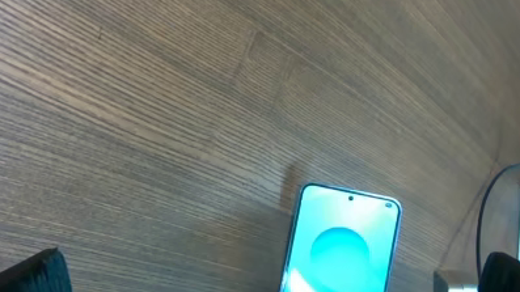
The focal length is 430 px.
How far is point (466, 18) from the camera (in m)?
0.455
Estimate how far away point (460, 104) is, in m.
0.448
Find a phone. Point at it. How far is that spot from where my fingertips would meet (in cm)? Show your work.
Where the fingertips would meet: pixel (276, 273), depth ≈ 9.5 cm
Phone: pixel (346, 220), depth ≈ 28.4 cm
Ahead = object depth − fingertip depth = 28.4 − 9.5 = 18.9 cm
Right of the fingertips ≈ 4.5 cm
Down from the fingertips ≈ 3.1 cm
Total distance = √(ahead² + right² + down²) = √(18.9² + 4.5² + 3.1²) = 19.7 cm
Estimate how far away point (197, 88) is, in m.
0.257
